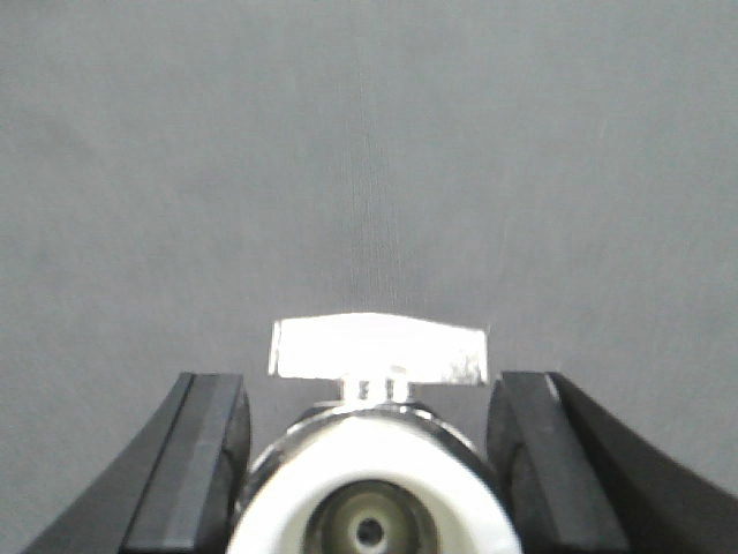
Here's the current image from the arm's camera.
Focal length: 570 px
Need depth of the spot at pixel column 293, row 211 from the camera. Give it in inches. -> Roughly 16.5 inches.
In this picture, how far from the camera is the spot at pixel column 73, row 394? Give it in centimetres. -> Roughly 34.3 centimetres.
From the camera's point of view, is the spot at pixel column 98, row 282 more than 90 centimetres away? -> No.
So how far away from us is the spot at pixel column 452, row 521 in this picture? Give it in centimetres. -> Roughly 9.3 centimetres.
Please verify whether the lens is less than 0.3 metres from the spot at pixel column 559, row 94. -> No.
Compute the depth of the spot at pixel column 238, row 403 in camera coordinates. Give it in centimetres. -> Roughly 10.3 centimetres.
